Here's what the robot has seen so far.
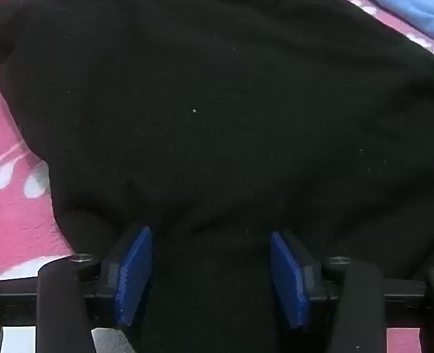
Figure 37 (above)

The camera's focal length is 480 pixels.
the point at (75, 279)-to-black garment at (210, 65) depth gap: 128mm
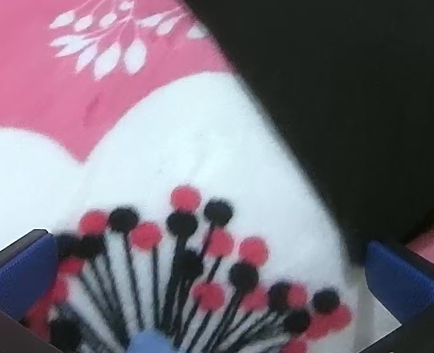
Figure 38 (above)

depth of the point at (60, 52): 219mm
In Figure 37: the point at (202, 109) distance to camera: 204mm
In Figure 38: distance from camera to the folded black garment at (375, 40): 202mm
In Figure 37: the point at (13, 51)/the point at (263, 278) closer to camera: the point at (263, 278)
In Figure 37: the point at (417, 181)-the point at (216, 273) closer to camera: the point at (216, 273)
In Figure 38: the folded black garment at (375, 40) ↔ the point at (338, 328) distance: 129mm
